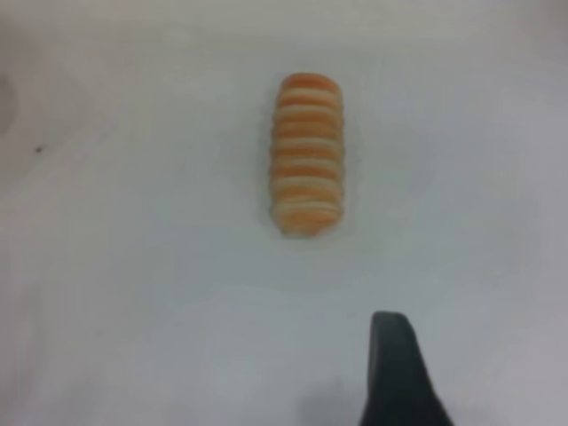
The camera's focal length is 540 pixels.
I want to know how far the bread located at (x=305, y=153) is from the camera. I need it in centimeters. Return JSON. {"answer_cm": 43.9}
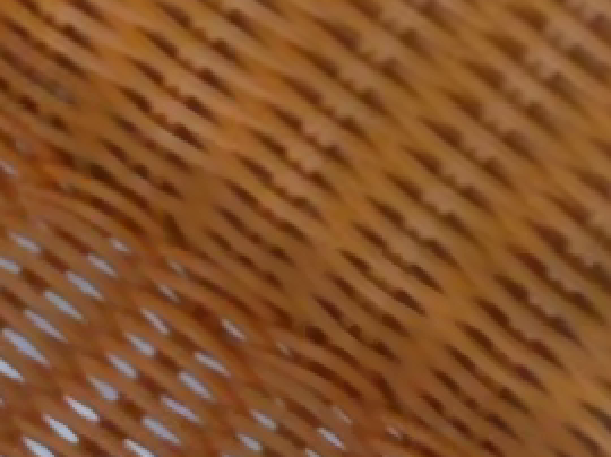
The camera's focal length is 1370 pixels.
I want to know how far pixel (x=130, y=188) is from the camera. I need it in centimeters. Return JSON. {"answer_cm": 23.8}
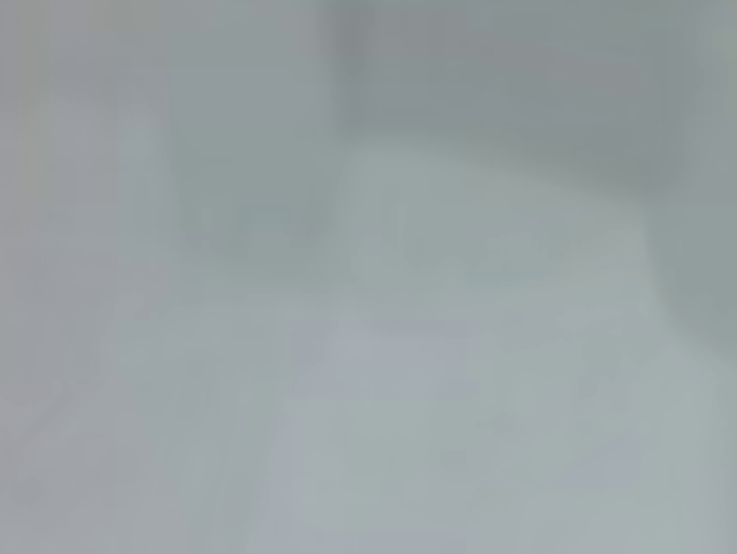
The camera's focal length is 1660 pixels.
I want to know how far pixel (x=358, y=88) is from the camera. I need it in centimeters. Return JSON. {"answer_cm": 21.5}
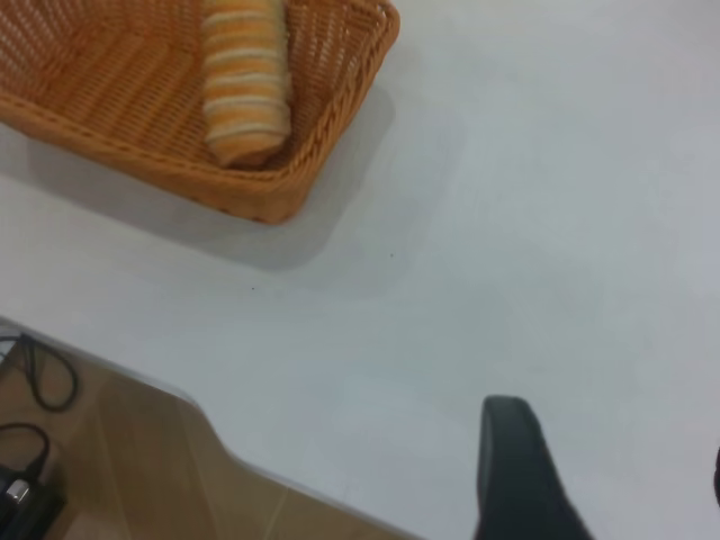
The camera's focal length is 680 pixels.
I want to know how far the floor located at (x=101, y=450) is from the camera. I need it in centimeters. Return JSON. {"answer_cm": 131.3}
